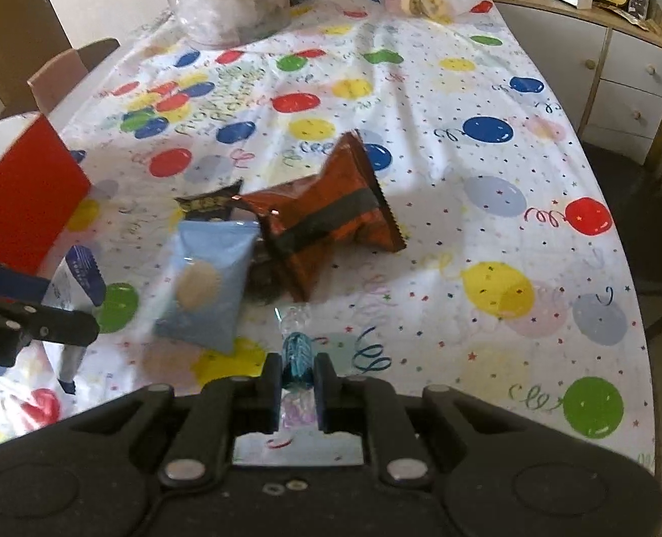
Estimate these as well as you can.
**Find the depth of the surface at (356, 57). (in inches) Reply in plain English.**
Estimated at 15.8 in.

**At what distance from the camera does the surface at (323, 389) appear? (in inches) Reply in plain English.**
Its depth is about 3.8 in.

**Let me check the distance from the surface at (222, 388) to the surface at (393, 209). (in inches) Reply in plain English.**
Somewhere around 8.0 in.

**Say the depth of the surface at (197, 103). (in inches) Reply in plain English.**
Roughly 15.1 in from the viewpoint.

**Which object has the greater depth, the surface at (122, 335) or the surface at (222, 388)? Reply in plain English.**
Looks like the surface at (122, 335).

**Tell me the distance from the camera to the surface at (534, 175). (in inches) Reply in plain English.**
Approximately 10.6 in.

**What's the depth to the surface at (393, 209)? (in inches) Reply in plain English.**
The depth is 10.3 in.

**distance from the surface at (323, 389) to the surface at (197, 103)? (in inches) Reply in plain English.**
~15.4 in

